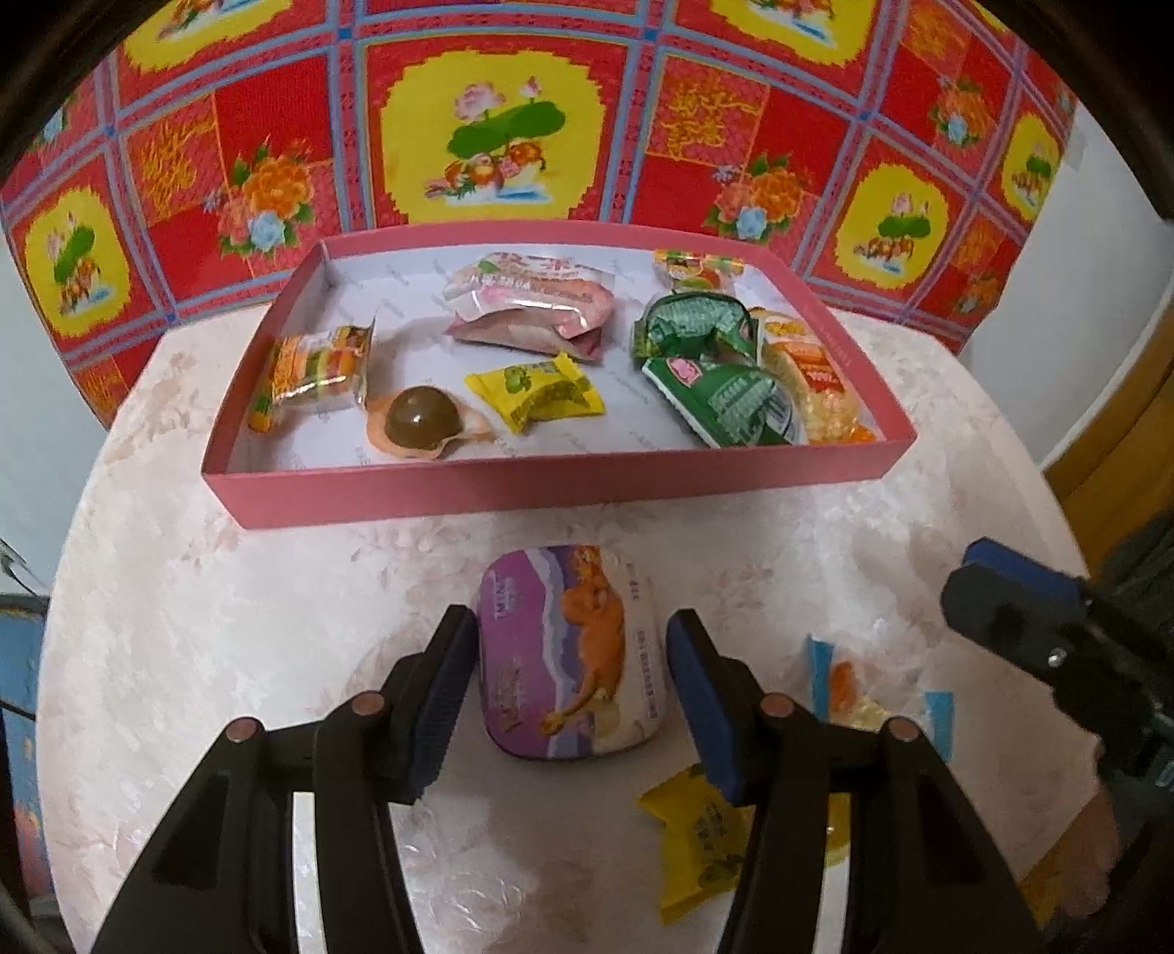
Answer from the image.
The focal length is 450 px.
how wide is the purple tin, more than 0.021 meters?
Yep.

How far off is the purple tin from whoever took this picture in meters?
0.107

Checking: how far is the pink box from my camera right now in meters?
0.141

